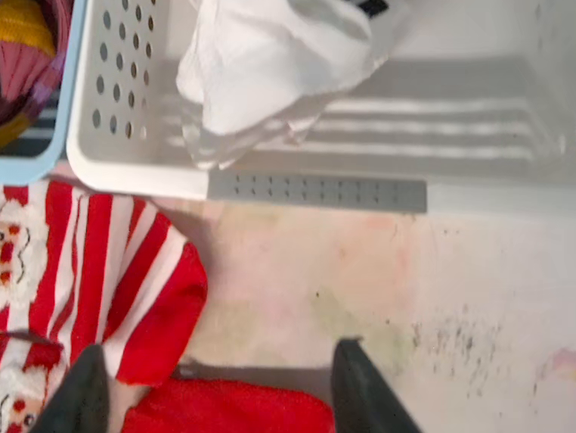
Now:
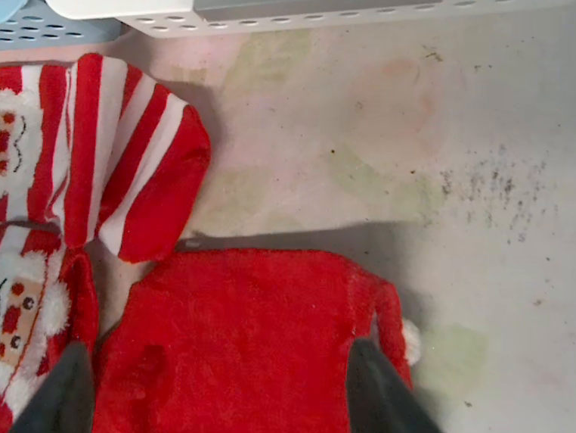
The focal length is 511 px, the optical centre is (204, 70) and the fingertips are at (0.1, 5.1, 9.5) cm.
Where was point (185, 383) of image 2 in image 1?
out of view
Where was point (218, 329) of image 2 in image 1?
out of view
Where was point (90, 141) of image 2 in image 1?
[98, 277]
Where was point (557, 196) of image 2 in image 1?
[510, 357]
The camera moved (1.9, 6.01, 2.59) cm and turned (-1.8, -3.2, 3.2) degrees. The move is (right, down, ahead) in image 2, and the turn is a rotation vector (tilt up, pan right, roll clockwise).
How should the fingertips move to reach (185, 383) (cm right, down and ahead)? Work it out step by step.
In image 1: out of view, so can't triangulate
Depth ≈ 22.0 cm
Right of the camera ≈ -0.8 cm
Down from the camera ≈ 12.5 cm
Offset = (right, down, depth) − fingertips = (-0.8, 12.5, 22.0) − (0.1, 5.1, 9.5) = (-0.9, 7.4, 12.5) cm
Between the fingers? no
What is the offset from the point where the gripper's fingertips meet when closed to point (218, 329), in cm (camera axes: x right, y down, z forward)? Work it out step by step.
In image 1: out of view, so can't triangulate
Depth ≈ 22.3 cm
Right of the camera ≈ 0.6 cm
Down from the camera ≈ 10.5 cm
Offset = (right, down, depth) − fingertips = (0.6, 10.5, 22.3) − (0.1, 5.1, 9.5) = (0.5, 5.4, 12.8) cm
Between the fingers? no
